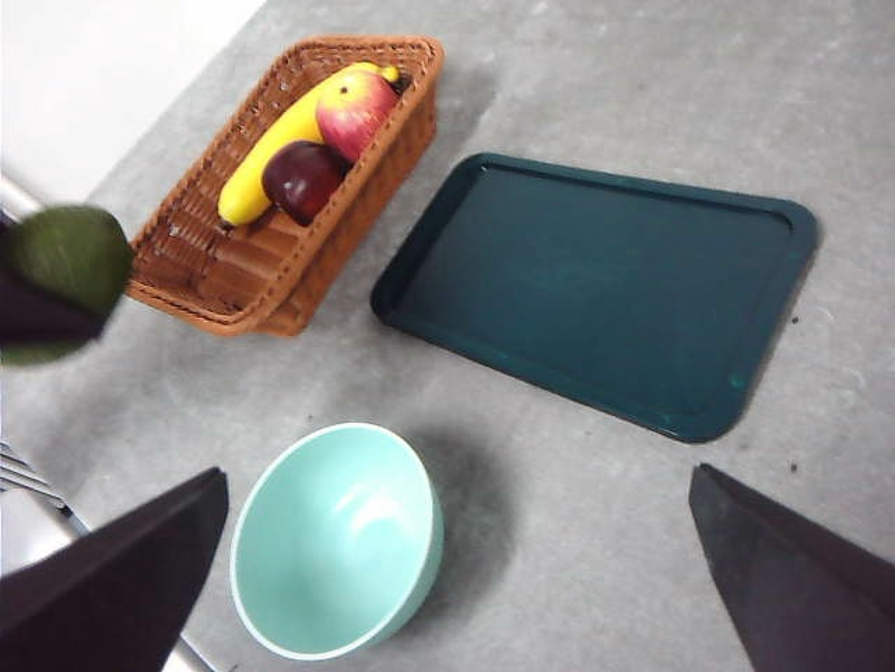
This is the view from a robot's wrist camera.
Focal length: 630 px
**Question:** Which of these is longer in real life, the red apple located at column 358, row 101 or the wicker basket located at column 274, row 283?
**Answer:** the wicker basket

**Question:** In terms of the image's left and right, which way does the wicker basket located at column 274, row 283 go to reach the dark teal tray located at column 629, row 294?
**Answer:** right

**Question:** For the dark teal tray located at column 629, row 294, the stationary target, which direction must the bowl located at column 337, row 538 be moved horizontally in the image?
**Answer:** right

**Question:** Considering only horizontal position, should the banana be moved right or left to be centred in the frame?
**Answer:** right

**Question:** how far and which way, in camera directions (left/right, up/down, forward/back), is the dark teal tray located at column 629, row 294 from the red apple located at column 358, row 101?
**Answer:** right 18.5 centimeters, then down 15.7 centimeters, then back 9.9 centimeters

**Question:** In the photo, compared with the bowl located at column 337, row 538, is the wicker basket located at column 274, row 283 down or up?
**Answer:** up

